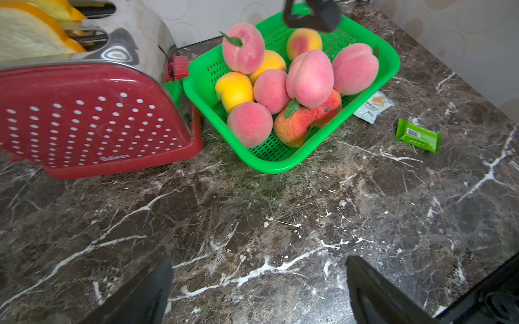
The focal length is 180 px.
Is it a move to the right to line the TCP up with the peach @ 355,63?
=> yes
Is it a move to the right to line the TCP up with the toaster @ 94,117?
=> no
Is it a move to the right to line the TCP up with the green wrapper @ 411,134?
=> yes
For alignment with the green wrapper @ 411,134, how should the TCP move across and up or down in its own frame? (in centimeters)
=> Move 32 cm to the right and 4 cm down.
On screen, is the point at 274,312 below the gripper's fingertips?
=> Yes.
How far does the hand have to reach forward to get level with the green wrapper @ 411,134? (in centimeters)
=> About 30 cm.
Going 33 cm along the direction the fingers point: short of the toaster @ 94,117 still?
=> no
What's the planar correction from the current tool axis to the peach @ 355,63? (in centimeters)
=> To center the peach @ 355,63 on the tool axis, the gripper moves 16 cm to the right and 9 cm up.
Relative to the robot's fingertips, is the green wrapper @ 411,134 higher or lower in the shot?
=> The green wrapper @ 411,134 is higher in the shot.
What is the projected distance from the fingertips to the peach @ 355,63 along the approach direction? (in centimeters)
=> Around 27 cm to go.
